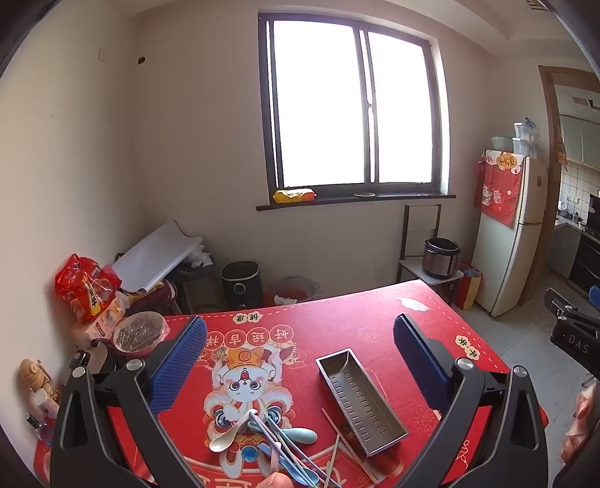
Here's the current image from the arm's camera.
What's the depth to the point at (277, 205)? 136.5 centimeters from the camera.
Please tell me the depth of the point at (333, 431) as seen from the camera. Around 37.1 centimeters.
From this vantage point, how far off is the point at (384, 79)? Maybe 126.4 centimeters.
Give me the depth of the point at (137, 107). Roughly 97.4 centimeters from the viewpoint.
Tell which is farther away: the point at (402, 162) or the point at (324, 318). The farther one is the point at (402, 162).
